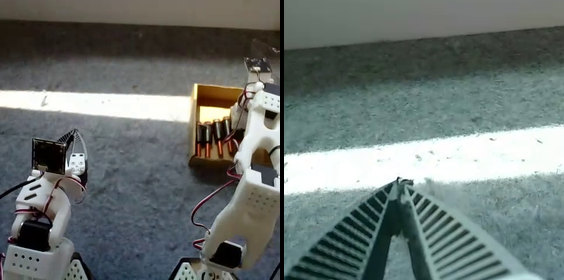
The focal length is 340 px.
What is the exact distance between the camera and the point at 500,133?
32.1cm

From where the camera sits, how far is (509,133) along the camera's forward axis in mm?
322

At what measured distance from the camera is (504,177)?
0.282 metres

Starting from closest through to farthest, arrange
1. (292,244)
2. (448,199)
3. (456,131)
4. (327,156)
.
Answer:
(292,244), (448,199), (327,156), (456,131)

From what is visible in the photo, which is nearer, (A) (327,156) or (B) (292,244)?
(B) (292,244)

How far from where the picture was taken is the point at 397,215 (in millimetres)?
121

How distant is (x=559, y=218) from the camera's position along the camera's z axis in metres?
0.254

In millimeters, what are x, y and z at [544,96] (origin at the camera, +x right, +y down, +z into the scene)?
(126, -46, 362)

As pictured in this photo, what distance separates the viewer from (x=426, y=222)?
0.105 metres

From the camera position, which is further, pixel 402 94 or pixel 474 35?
pixel 474 35

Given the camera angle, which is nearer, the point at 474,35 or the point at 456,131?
the point at 456,131

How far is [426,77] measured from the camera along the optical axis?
391 millimetres

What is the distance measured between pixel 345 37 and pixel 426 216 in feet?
1.260

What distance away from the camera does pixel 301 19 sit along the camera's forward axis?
419mm

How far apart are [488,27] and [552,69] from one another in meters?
0.113

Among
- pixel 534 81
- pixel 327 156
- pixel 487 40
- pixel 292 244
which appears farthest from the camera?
pixel 487 40

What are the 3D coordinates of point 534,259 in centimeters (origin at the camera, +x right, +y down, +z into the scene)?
(7.4, 8.0, 23.2)

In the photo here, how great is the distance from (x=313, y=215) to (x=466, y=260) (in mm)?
196

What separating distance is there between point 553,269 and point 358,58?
0.319m

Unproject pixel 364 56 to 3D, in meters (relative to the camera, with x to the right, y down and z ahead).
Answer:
(-0.074, -0.105, 0.427)

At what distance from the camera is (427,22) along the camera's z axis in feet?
1.462

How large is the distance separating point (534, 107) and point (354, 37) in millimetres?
247

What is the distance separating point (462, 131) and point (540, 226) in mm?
113
